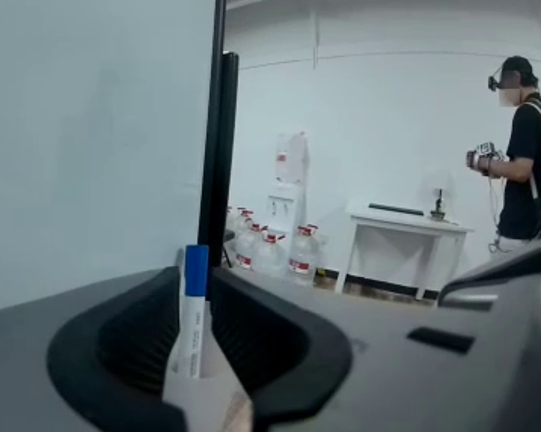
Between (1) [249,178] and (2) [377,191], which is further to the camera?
(1) [249,178]

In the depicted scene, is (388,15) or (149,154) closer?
(149,154)

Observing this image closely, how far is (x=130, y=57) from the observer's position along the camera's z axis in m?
0.08

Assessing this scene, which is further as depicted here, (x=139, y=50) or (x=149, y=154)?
(x=149, y=154)

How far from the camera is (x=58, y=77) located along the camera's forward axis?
49mm

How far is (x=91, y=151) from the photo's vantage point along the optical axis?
7.6 centimetres

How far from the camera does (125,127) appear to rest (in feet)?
0.30

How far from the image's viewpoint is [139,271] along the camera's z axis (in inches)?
5.15

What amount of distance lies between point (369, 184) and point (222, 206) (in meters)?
2.21

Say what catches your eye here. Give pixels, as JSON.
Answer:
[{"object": "whiteboard marker", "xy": [193, 315]}]

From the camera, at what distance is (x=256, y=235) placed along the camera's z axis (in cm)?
197.9

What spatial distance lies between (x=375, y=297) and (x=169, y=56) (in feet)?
7.99

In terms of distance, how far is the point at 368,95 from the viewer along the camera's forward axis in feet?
6.64

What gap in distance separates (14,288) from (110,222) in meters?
0.06

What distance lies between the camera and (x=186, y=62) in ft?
0.43

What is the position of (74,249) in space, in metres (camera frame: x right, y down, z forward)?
(-0.083, 0.020, 0.079)

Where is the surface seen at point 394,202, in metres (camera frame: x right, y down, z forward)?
(1.139, -0.084, 2.143)

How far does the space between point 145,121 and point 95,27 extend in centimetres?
5.8
